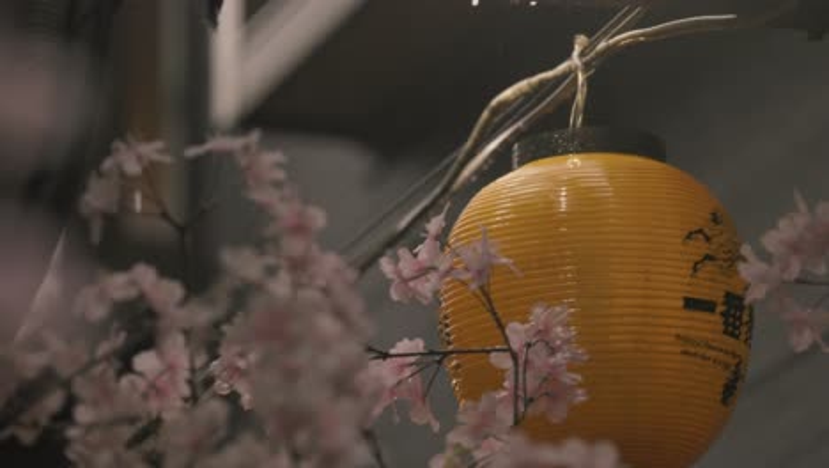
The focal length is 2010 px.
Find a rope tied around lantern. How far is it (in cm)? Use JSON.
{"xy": [580, 80], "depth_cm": 164.6}
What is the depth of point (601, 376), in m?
1.51
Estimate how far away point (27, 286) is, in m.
1.55
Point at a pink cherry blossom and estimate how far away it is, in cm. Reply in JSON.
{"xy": [542, 364], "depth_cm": 142.3}
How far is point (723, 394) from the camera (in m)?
1.58
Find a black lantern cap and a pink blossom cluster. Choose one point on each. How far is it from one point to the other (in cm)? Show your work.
Black lantern cap: pixel (588, 144), depth ≈ 162.6 cm
Pink blossom cluster: pixel (440, 265), depth ≈ 152.8 cm
Offset in the image plane ≈ 15.5 cm
Depth offset = 162.6 − 152.8 = 9.8 cm
Straight-line distance = √(offset in the image plane² + depth offset²) = √(15.5² + 9.8²) = 18.3 cm
